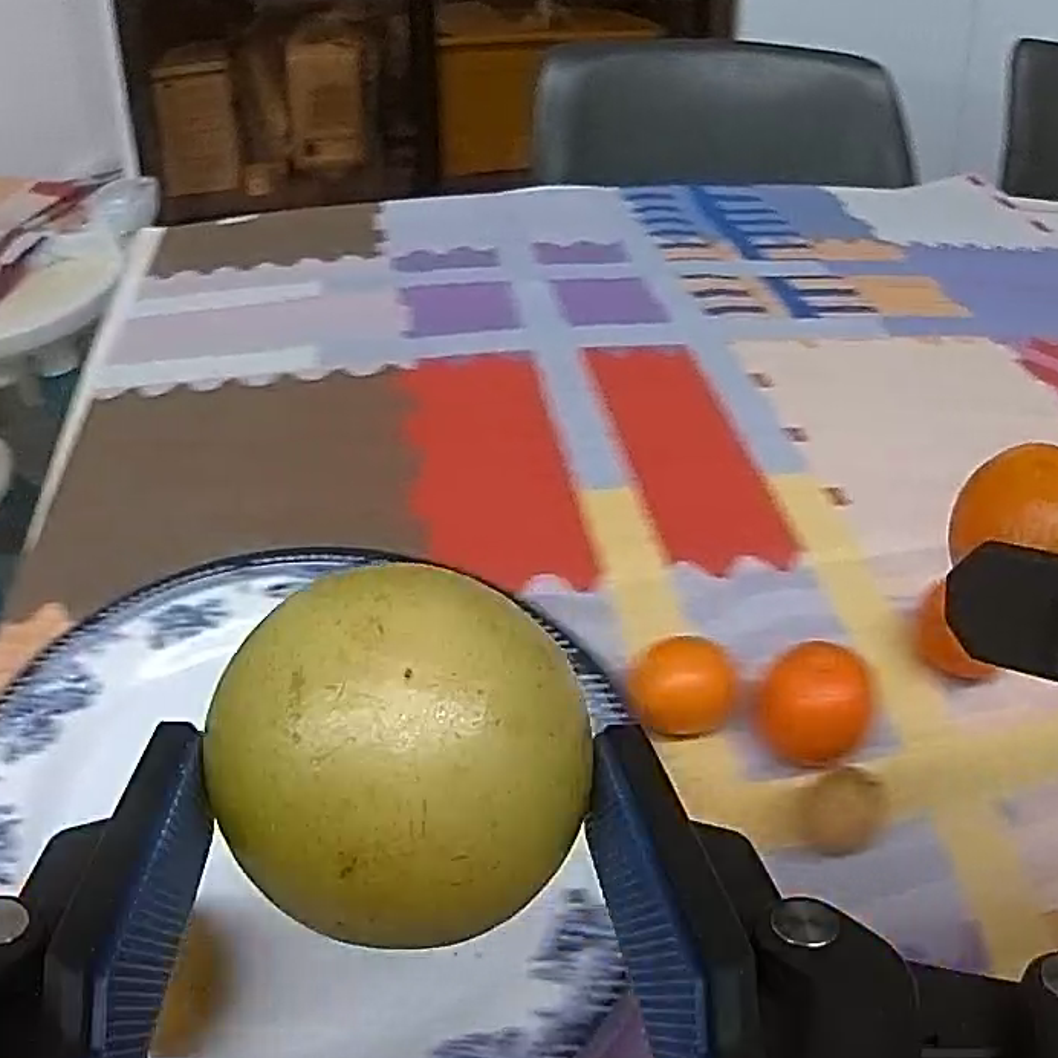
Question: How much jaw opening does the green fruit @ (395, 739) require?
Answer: 4.6 centimetres.

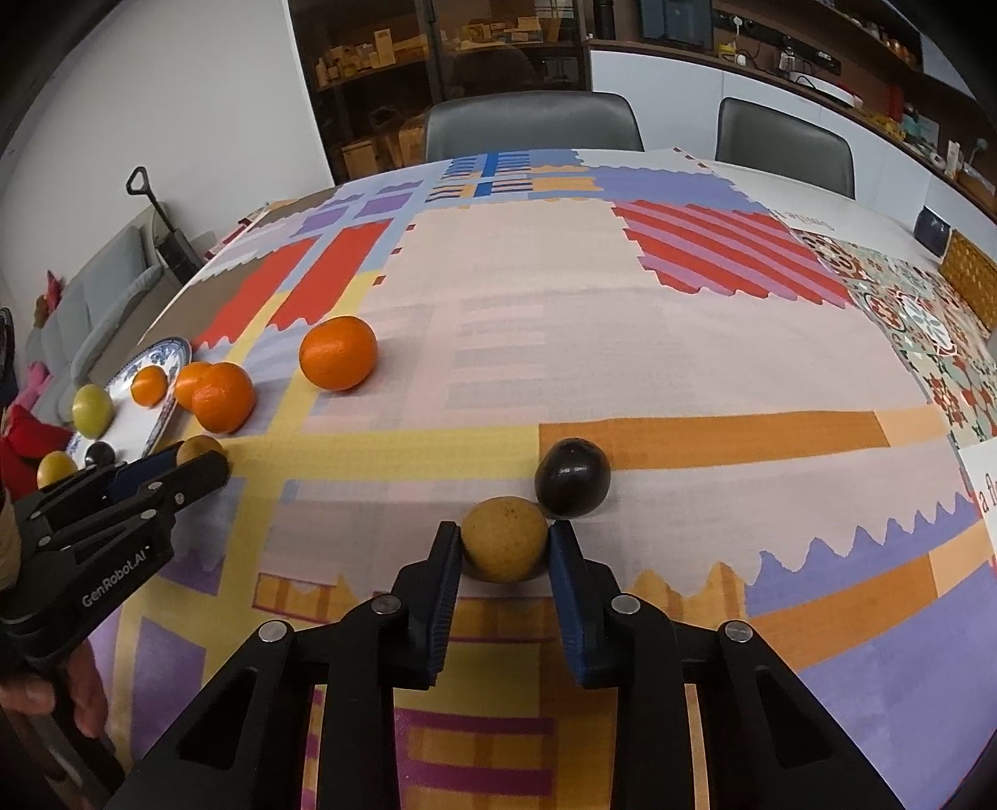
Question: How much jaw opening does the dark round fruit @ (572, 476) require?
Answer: 2.5 centimetres.

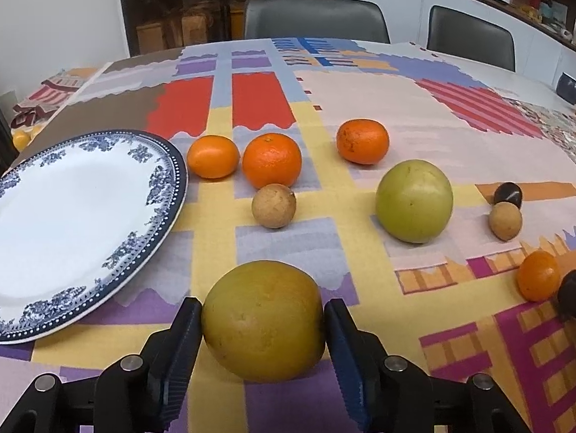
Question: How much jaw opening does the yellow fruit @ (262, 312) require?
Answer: 4.6 centimetres.

